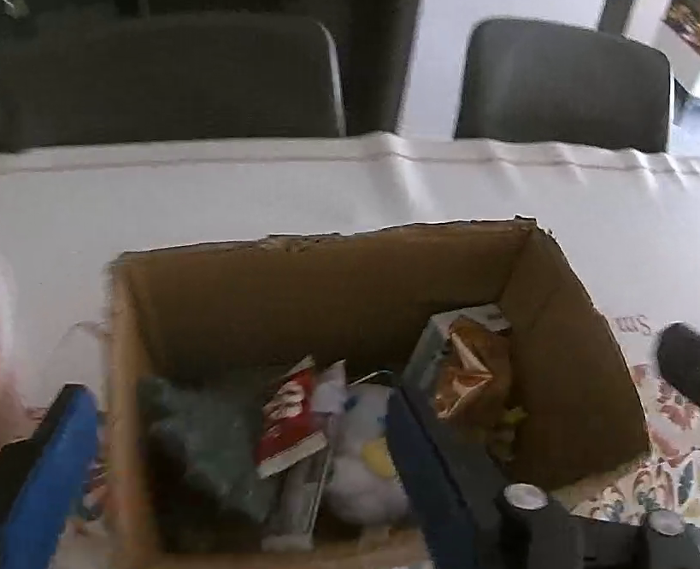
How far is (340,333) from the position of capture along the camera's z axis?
0.315m

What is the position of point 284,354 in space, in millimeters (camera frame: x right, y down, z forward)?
(-40, 43, 320)

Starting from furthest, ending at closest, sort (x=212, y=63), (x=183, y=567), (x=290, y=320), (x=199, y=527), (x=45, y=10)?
(x=45, y=10) > (x=212, y=63) > (x=290, y=320) > (x=199, y=527) > (x=183, y=567)

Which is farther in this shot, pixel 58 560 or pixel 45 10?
pixel 45 10

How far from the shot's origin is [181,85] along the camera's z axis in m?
0.482

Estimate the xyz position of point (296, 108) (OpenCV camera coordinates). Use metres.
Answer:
(-0.052, -0.180, 0.519)

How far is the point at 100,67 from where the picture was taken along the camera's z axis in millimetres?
454

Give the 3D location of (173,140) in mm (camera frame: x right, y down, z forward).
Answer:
(-180, -151, 510)

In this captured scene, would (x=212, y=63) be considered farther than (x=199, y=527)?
Yes

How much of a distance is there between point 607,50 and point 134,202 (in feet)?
2.058

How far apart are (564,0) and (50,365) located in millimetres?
1531

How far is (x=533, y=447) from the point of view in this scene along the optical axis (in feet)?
0.990

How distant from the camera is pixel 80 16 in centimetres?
115.1

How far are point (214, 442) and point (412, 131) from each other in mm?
1476

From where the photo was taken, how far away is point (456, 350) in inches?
11.07

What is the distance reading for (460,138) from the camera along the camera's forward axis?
0.615m

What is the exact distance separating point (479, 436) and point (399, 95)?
1.319 metres

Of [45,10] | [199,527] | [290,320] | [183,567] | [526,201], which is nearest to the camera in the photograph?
[183,567]

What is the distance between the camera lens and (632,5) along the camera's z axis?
7.706 feet

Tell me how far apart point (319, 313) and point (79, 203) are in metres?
0.292

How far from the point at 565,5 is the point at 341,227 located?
1278mm

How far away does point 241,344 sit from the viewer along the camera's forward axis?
0.986 ft

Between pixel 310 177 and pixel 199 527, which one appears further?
pixel 310 177
